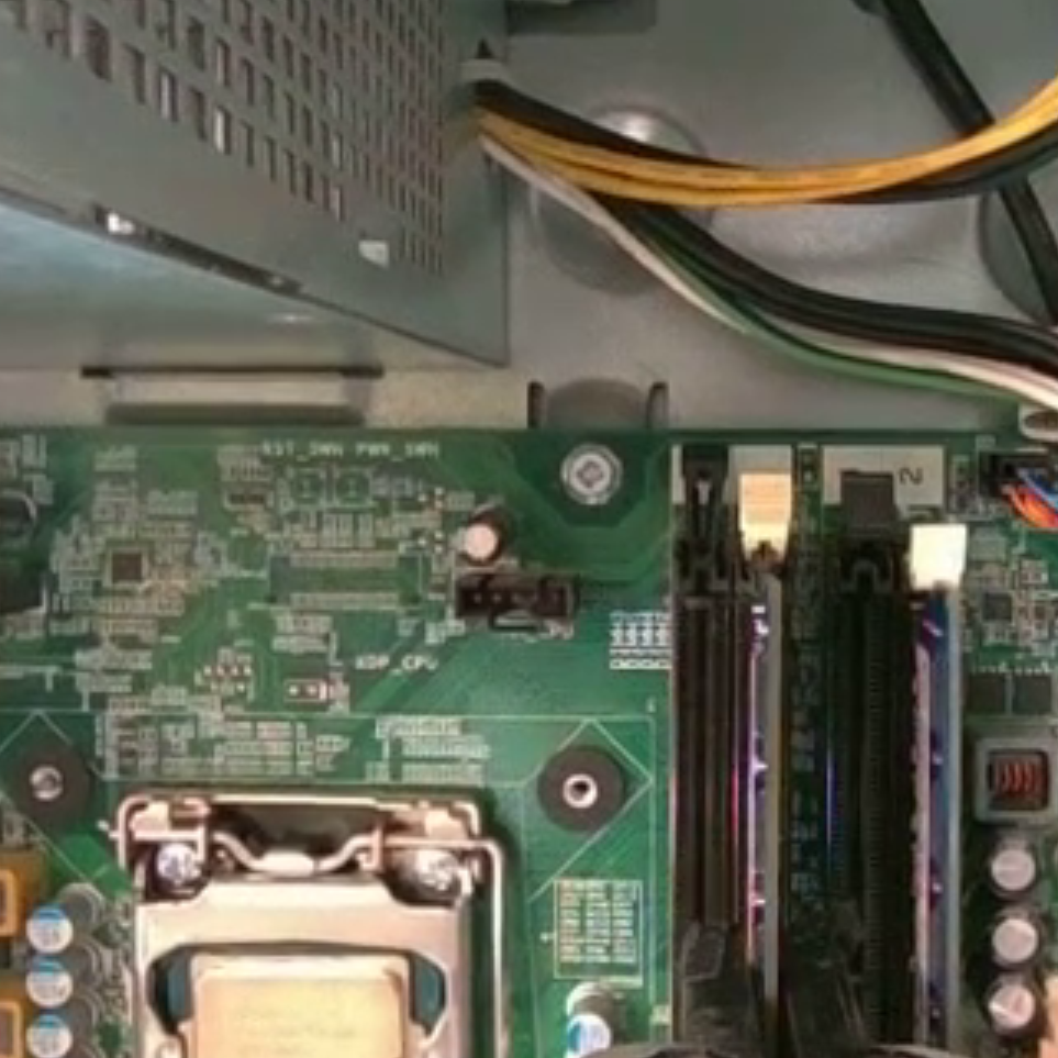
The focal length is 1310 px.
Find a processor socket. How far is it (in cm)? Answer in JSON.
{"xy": [314, 927], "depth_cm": 17.5}
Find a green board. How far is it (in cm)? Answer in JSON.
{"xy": [242, 631], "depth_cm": 18.1}
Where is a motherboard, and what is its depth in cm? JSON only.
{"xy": [140, 795], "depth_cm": 17.8}
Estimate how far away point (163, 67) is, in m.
0.07
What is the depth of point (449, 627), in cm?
18.0
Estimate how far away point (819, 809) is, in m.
0.16
